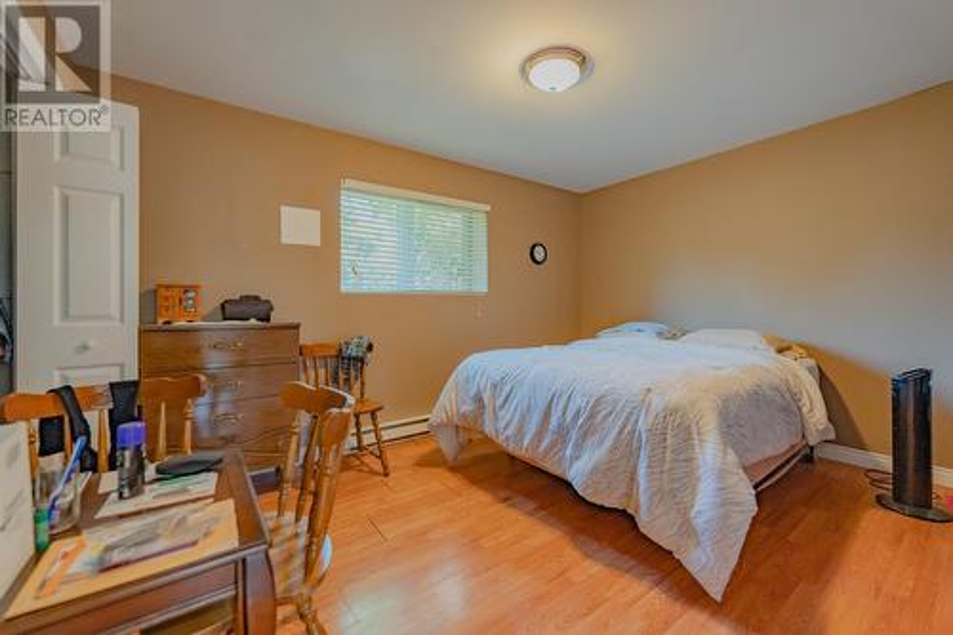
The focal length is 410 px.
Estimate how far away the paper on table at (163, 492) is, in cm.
96.1
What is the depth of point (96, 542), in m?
0.69
